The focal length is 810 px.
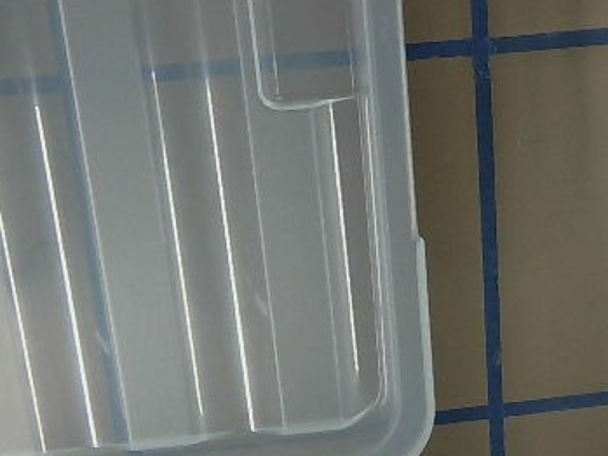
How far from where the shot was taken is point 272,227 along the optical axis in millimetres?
476

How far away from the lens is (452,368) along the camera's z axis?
1.726 feet

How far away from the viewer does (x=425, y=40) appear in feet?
1.553

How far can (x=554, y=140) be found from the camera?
487mm

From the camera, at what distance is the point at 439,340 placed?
52.2 cm

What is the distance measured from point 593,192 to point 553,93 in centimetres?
6.9

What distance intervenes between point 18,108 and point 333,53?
0.595ft

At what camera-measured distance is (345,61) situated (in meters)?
0.442

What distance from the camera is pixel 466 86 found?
479 millimetres

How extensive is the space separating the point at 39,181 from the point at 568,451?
0.384 meters

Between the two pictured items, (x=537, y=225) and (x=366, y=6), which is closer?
(x=366, y=6)

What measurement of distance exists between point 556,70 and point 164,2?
9.26 inches

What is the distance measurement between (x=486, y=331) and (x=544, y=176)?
108 mm

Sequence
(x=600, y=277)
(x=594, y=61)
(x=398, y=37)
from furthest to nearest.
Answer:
(x=600, y=277)
(x=594, y=61)
(x=398, y=37)

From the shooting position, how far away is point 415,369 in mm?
319

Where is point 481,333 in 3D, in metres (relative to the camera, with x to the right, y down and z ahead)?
(0.116, 0.069, 0.520)

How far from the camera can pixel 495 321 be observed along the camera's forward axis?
1.699ft

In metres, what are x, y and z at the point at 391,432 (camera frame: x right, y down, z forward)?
(0.035, 0.083, 0.329)

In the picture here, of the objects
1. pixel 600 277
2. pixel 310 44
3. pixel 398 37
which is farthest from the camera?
pixel 600 277

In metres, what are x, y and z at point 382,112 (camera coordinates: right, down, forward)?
(0.029, -0.042, 0.291)

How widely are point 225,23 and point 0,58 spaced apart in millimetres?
126

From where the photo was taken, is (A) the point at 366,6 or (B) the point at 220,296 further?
(B) the point at 220,296

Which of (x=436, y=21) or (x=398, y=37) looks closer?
(x=398, y=37)
